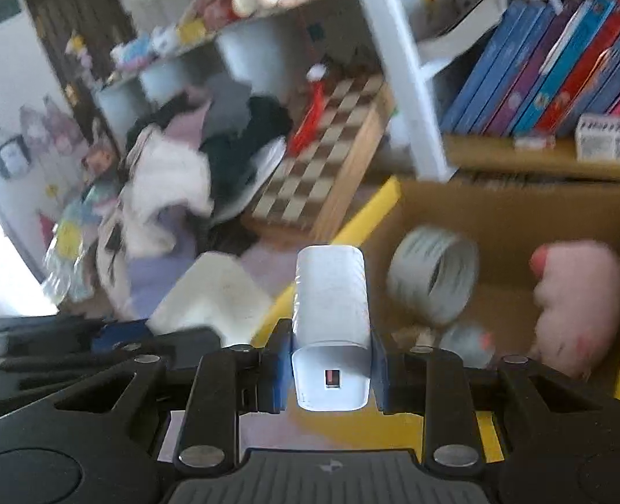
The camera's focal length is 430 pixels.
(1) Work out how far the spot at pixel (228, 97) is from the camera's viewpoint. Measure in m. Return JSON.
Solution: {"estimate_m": 0.706}
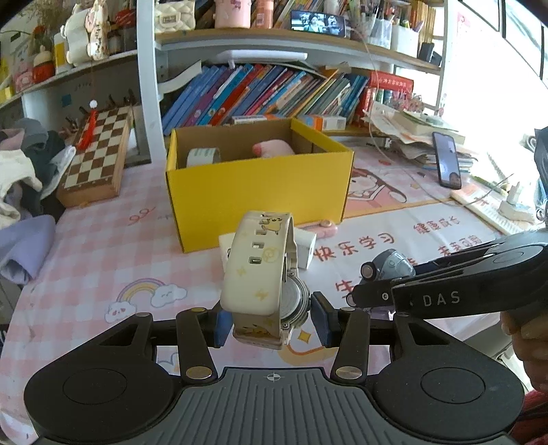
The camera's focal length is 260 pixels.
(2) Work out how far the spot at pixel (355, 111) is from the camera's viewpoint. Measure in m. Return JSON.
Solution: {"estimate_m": 0.752}
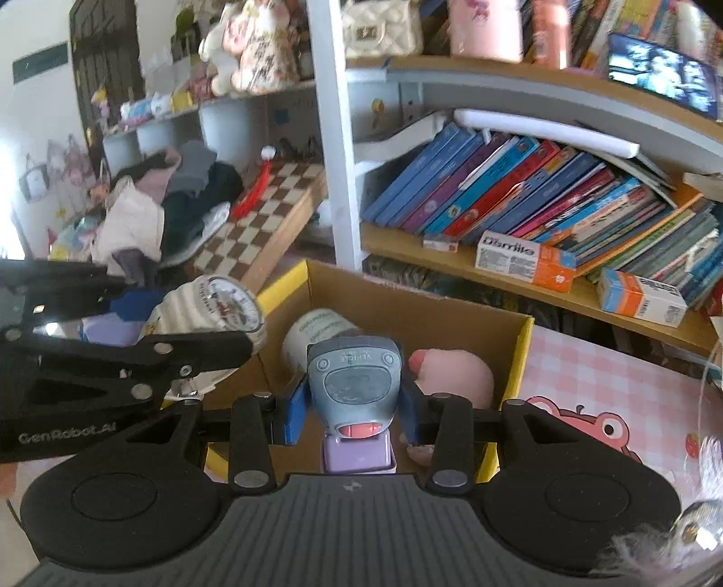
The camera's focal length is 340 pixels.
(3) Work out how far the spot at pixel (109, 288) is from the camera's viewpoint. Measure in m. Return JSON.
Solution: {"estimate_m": 0.137}
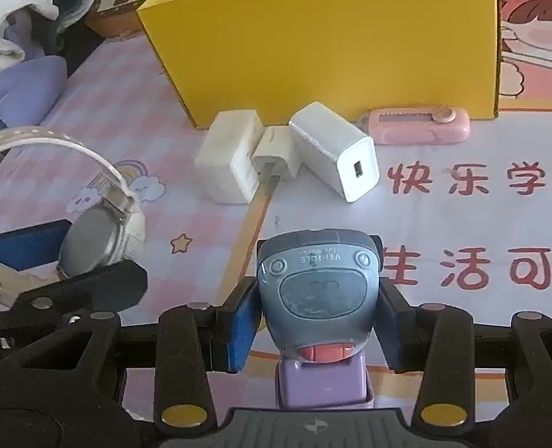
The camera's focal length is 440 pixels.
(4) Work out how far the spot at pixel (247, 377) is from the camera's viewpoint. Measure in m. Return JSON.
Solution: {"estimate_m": 0.223}
